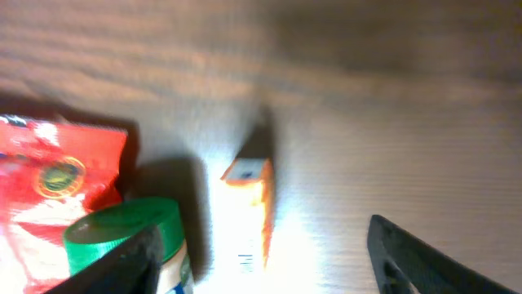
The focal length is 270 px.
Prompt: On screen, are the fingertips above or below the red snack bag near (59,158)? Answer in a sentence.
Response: The fingertips appear below the red snack bag near (59,158) in the image.

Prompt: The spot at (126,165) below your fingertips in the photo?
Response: No.

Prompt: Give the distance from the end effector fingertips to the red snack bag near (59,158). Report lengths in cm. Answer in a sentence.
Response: Measured from the fingertips, the red snack bag is 15.5 cm away.

